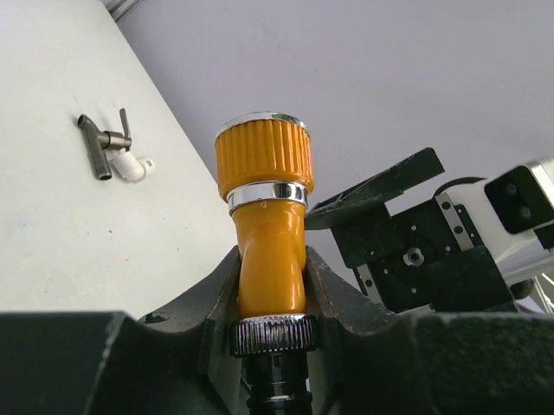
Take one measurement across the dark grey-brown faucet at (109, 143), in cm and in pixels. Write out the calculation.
True size ~ 6.9 cm
Opposite edges: (89, 148), (131, 139)
Size in the image = sqrt((131 - 89)**2 + (148 - 139)**2) = 43 px
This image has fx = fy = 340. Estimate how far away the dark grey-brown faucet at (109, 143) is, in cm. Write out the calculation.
Depth = focal length * true size / size in the image = 340 * 6.9 / 43 = 54.6 cm
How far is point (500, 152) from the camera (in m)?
0.732
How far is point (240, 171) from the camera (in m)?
0.120
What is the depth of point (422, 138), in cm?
75.7
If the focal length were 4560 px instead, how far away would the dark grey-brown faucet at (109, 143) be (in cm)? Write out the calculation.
Depth = focal length * true size / size in the image = 4560 * 6.9 / 43 = 731.7 cm
